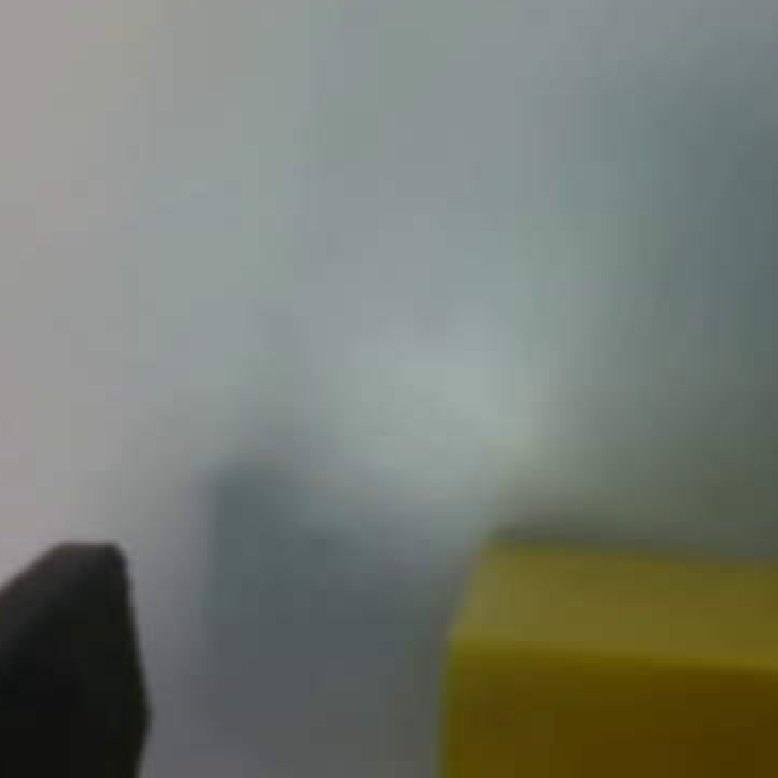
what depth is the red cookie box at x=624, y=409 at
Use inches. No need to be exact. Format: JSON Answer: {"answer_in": null}
